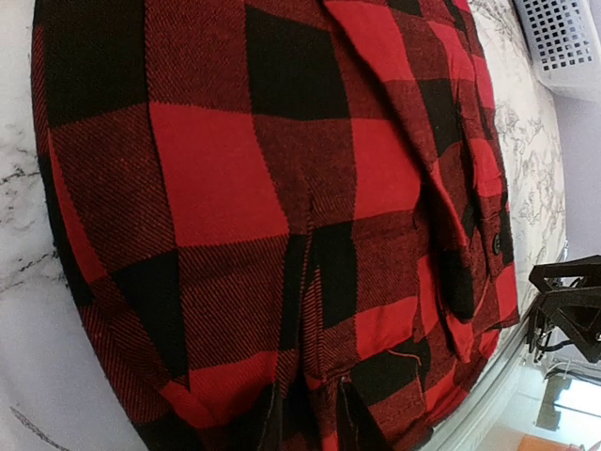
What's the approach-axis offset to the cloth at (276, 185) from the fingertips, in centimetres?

2.5

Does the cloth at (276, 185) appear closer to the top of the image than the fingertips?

yes

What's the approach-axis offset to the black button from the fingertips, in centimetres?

9.1

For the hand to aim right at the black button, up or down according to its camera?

up

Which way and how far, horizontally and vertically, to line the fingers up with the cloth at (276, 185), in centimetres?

left: 1.0 / up: 6.2

